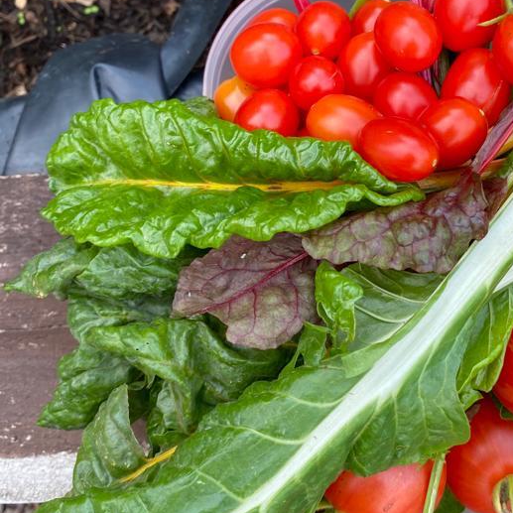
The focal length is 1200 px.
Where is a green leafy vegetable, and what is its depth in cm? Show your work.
Pixel: (198, 180)
Edge pixels: (49, 171), (421, 194)
Span in the image = √((421 - 49)² + (194 - 171)²) = 373 px
Real span ≈ 14.2 cm
Distance from the camera = focal length × real span / span in the image = 1200 × 14.2 / 373 = 45.7 cm
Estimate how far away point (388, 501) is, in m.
0.494
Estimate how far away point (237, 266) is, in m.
0.461
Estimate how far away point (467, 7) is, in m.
0.485
